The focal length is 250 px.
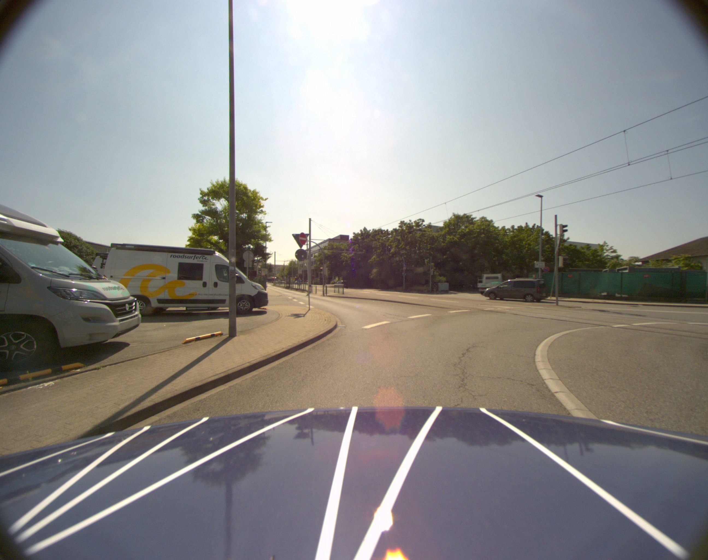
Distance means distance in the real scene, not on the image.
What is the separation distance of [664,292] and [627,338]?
1738 cm

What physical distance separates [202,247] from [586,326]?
35.3 meters

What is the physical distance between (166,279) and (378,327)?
7945 millimetres

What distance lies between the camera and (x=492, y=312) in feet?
43.7

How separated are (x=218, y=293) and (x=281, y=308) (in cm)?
533

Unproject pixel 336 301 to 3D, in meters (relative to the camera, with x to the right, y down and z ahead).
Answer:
(-1.60, 1.53, 20.62)

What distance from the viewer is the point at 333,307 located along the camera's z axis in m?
15.8

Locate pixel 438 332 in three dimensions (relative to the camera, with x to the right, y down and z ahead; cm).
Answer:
(273, 164, 815)

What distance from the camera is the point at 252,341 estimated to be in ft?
20.8

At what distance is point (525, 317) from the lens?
11.7 metres

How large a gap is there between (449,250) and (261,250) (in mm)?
27411

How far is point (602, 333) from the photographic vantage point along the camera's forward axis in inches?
324

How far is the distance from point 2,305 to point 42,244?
1.55 m

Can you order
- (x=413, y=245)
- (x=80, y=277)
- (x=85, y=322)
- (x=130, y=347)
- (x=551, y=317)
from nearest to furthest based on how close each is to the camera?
1. (x=85, y=322)
2. (x=80, y=277)
3. (x=130, y=347)
4. (x=551, y=317)
5. (x=413, y=245)

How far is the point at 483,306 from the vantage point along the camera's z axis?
15887 millimetres

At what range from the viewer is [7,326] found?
137 inches

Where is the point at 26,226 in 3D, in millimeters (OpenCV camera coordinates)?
(-6124, -1046, 4632)

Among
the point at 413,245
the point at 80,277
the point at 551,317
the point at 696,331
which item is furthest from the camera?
the point at 413,245

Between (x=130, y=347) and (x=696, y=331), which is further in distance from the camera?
(x=696, y=331)

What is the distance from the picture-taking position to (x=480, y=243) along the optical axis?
128ft

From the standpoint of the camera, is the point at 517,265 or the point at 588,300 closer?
the point at 588,300

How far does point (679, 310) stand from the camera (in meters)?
14.7
